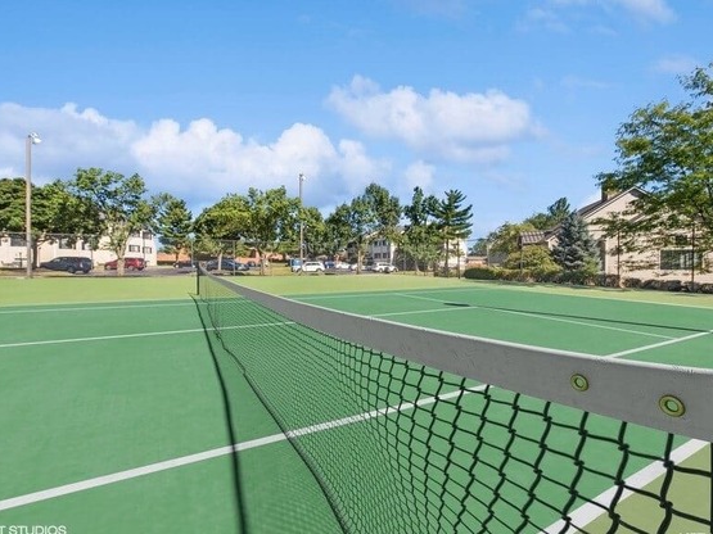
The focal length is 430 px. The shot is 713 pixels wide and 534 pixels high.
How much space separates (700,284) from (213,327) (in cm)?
2321

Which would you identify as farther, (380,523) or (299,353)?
(299,353)

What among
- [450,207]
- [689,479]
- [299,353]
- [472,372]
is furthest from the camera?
[450,207]

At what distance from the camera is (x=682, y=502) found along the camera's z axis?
2611mm

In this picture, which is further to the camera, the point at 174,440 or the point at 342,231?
the point at 342,231

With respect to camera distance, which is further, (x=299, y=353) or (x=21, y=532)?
(x=299, y=353)

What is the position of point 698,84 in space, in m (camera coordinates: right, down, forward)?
(16.15, -8.64, 19.68)

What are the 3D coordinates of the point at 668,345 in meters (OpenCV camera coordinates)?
(5.69, 1.44, 7.61)

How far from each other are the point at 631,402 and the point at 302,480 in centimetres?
262

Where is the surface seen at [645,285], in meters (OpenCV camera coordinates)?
(15.40, 1.00, 22.29)

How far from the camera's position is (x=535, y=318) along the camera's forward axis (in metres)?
10.8

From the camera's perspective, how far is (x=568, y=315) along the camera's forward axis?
37.9 ft

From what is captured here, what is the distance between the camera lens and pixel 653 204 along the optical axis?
20.3 metres

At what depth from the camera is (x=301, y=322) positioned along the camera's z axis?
11.6 feet

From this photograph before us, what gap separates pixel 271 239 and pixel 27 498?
31675 mm

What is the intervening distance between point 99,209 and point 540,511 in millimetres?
32716

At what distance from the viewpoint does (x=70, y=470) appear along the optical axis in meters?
3.23

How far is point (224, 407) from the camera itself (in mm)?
4576

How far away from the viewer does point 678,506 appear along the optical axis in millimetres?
2578

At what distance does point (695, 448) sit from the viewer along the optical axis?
3321 mm

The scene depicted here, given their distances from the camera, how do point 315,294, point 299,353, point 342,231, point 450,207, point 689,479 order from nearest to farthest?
point 689,479 → point 299,353 → point 315,294 → point 450,207 → point 342,231

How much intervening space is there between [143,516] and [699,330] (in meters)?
11.1

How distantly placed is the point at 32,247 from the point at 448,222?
41285 millimetres
